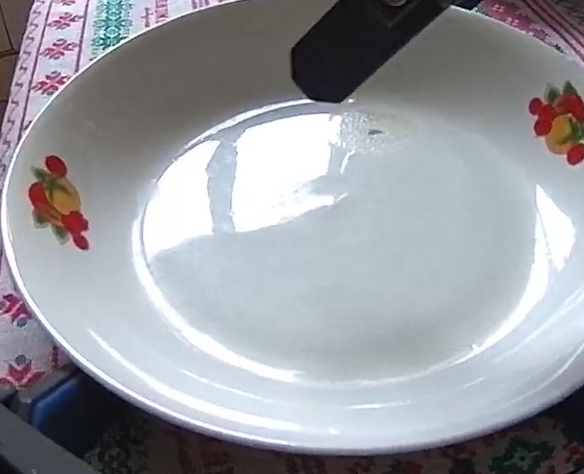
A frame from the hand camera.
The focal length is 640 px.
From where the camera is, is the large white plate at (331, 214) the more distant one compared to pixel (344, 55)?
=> yes
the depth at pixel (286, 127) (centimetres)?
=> 21.8 centimetres
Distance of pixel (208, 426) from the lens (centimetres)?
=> 10.7 centimetres
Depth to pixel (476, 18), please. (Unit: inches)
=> 8.5 inches
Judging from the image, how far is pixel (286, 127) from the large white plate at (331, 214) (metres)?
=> 0.043 metres
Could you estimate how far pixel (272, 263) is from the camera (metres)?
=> 0.178 metres
